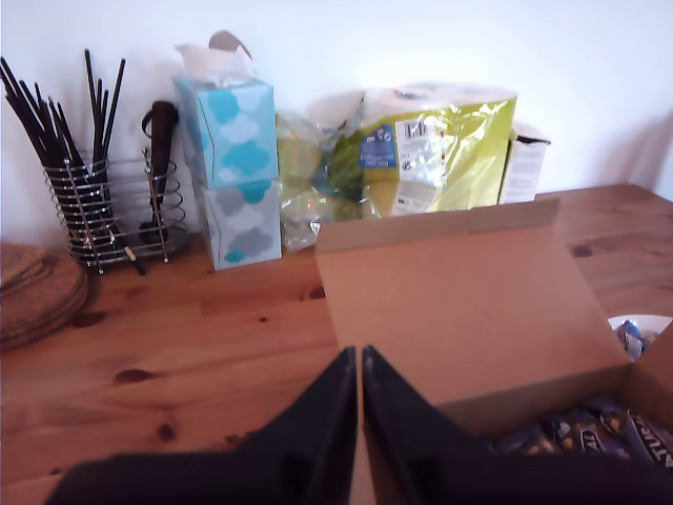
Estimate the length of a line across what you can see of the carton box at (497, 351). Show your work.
Actual size ≈ 18.8 cm
Edges: (490, 207), (502, 434)
Size in the image = √((502 - 490)² + (434 - 207)²) = 227 px
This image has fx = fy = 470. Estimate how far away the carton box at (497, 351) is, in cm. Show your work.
Depth = focal length · actual size / size in the image = 470 · 18.8 / 227 = 38.9 cm
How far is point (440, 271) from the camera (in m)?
0.393
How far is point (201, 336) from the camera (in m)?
0.537
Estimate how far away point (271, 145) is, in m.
0.615
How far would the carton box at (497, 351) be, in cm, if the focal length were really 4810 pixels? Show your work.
Depth = focal length · actual size / size in the image = 4810 · 18.8 / 227 = 398.4 cm
